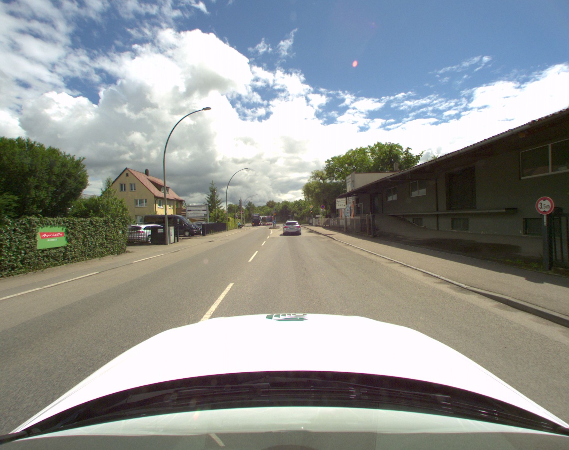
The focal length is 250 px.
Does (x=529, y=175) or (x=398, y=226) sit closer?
(x=529, y=175)

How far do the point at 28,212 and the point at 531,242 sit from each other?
18440 millimetres

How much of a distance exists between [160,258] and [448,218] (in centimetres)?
1801

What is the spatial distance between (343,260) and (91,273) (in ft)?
29.1

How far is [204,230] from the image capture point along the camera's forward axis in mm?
28102

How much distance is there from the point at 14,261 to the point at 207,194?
40.4 meters

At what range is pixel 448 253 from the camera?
936cm

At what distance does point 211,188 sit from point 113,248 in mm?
36529

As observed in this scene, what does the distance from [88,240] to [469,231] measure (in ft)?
66.8

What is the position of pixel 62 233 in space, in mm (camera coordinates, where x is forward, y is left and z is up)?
(9778, 8707, -345)

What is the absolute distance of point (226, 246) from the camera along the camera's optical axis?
1576cm

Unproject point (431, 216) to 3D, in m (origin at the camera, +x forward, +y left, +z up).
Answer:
(19.13, -11.17, 0.64)

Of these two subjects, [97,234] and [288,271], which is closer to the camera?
[288,271]

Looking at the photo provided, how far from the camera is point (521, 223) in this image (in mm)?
11865

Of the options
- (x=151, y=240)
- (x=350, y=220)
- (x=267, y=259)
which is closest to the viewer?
(x=267, y=259)

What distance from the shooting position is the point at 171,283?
6.47 metres

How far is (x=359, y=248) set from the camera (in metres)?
12.9

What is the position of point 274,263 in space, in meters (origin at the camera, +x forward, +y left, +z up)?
(8.92, 0.38, -1.34)

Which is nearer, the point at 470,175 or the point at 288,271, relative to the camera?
the point at 288,271

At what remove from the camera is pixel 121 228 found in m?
13.3

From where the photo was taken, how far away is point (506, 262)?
7.20 meters

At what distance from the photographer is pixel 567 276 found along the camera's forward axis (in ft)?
18.0

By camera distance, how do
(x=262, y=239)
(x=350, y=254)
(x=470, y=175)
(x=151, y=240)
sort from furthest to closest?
(x=262, y=239), (x=151, y=240), (x=470, y=175), (x=350, y=254)
